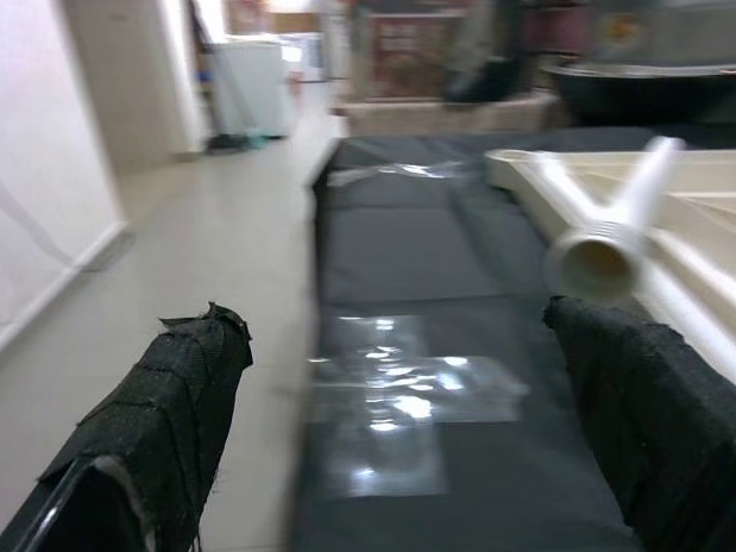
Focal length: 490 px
How much distance separates the camera from pixel x=653, y=67?
1: 71.0 inches
2: 34.2 inches
3: 16.4 inches
4: 147.5 inches
Answer:
2
Need the closer of pixel x=508, y=294 and pixel x=583, y=273 to the camera.
1: pixel x=583, y=273
2: pixel x=508, y=294
Answer:
1
Depth estimate for pixel x=485, y=334, please.
1: 12.8 inches
2: 22.9 inches
Answer:
1
Looking at this photo, is pixel x=383, y=485 or pixel x=576, y=338 farther from where the picture was taken?
1: pixel x=383, y=485
2: pixel x=576, y=338
Answer:
1
In this picture, how far from the camera is pixel x=694, y=367?
1: 0.6 inches
2: 2.7 inches
3: 1.2 inches
4: 0.3 inches
Answer:
2
